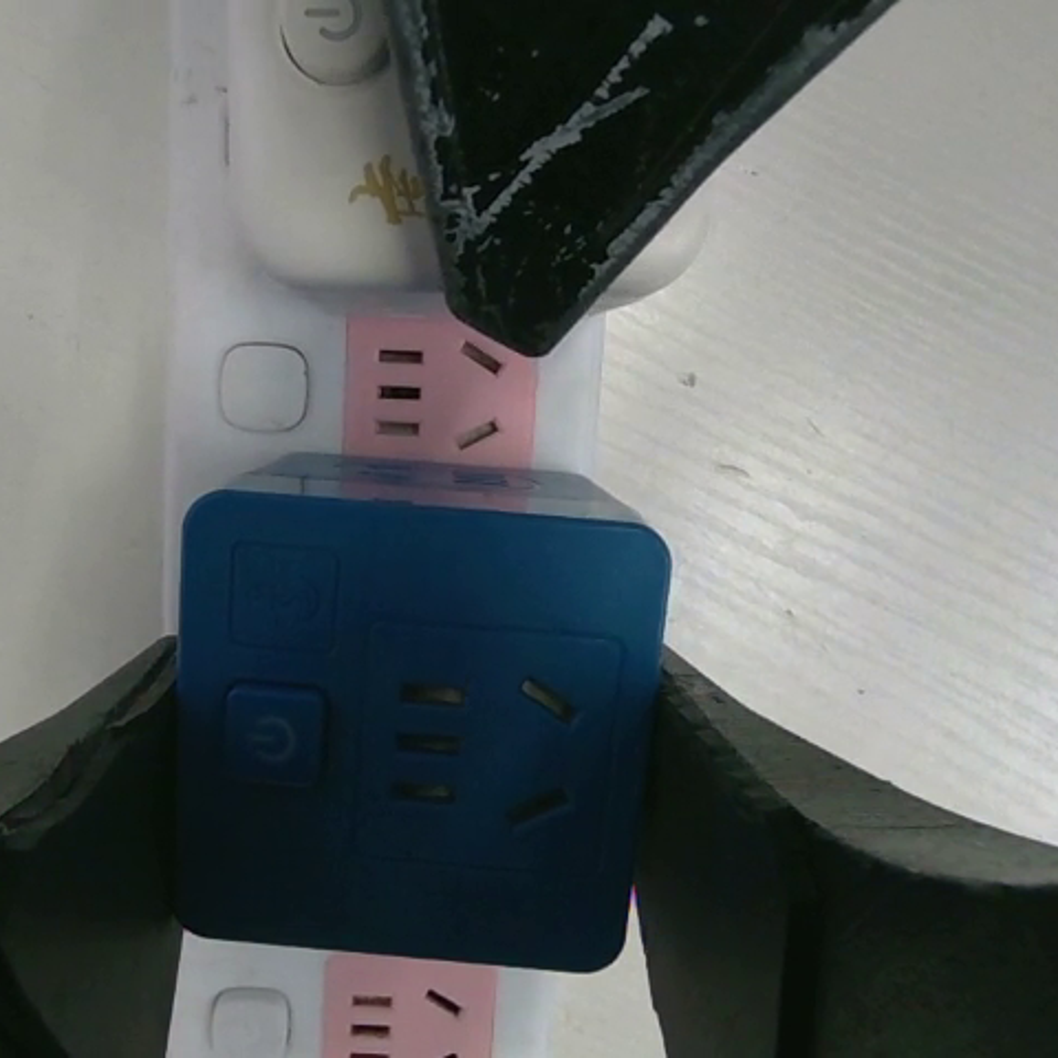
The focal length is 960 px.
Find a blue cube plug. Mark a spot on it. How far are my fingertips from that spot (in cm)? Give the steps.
Where the fingertips would meet: pixel (416, 656), depth ≈ 14.9 cm
Blue cube plug: pixel (422, 600), depth ≈ 11.3 cm
Forward = object depth − fingertip depth = 11.3 − 14.9 = -3.6 cm
Right of the fingertips ≈ 0.1 cm
Down from the fingertips ≈ -1.1 cm
Distance = √(forward² + right² + down²) = √((-3.6)² + 0.1² + (-1.1)²) = 3.8 cm
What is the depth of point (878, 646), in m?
0.20
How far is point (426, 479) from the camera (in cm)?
13.6
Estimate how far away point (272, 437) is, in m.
0.17
